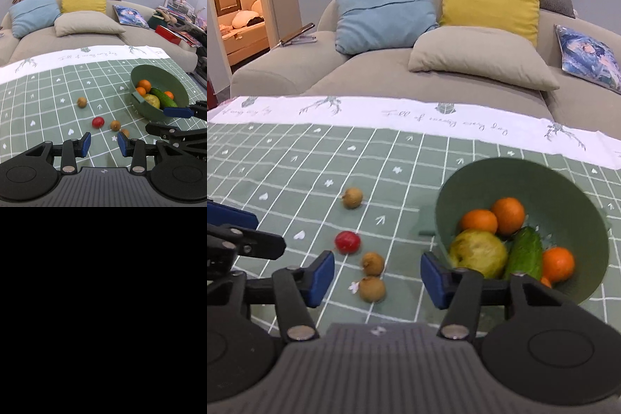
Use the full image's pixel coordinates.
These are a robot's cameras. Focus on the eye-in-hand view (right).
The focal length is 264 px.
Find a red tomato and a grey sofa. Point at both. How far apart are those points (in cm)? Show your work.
Red tomato: at (347, 241), depth ≈ 29.5 cm
Grey sofa: at (383, 74), depth ≈ 72.7 cm
Difference across the image ≈ 41.5 cm
Depth difference = 72.7 − 29.5 = 43.2 cm
Total distance = √(difference across the image² + depth difference²) = √(41.5² + 43.2²) = 59.9 cm
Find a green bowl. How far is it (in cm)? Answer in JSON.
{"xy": [569, 183], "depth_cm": 25.5}
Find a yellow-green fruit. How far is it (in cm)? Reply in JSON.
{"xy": [478, 251], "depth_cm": 22.6}
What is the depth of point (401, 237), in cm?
31.8
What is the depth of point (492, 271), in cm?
22.1
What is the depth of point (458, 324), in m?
0.060
